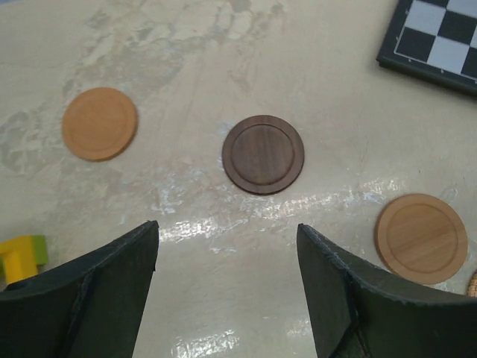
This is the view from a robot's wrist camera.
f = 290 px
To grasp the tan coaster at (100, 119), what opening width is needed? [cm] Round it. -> My estimate is 9 centimeters.
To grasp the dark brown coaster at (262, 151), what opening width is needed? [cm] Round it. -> My estimate is 9 centimeters.
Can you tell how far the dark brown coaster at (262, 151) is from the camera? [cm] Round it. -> It's roughly 32 centimeters from the lens.
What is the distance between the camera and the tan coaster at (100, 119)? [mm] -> About 336 millimeters.
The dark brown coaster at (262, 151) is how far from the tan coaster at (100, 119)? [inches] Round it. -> Roughly 8 inches in a straight line.
